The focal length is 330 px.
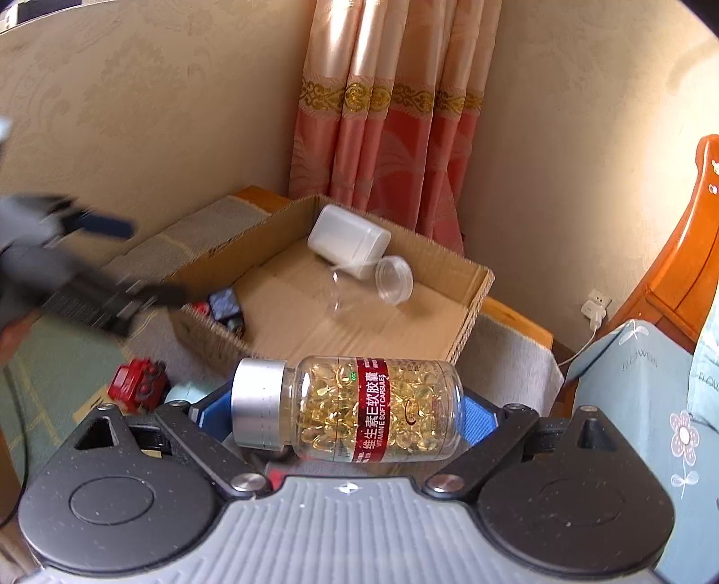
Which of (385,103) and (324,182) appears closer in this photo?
(385,103)

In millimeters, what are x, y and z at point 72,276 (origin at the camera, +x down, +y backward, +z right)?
(-16, -128, -144)

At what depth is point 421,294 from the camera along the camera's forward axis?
40.8cm

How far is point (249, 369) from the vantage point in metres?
0.11

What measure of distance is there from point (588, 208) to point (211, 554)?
1123 mm

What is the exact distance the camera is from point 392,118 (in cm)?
62.8

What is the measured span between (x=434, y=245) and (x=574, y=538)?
1.212 feet

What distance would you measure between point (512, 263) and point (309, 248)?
87.4 centimetres

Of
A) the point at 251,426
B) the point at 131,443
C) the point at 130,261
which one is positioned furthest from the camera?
the point at 130,261

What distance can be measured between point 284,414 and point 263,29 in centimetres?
55.8

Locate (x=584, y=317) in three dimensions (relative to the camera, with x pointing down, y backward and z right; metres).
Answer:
(0.032, -0.987, 0.839)

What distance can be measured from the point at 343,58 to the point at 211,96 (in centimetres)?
21.4

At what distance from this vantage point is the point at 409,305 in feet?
1.29

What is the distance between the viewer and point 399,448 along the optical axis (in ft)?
0.36

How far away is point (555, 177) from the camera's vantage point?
0.81 m

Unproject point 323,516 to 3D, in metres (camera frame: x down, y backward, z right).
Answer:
(0.035, -0.049, -0.005)

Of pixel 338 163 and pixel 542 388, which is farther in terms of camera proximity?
pixel 338 163

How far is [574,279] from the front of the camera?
94.6 cm

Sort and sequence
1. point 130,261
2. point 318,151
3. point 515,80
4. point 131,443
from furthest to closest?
point 515,80
point 318,151
point 130,261
point 131,443

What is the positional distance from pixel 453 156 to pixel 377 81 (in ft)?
1.49

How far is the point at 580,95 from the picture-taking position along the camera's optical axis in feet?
2.04

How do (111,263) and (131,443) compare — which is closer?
(131,443)

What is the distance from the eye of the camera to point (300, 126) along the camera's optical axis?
55.0 cm
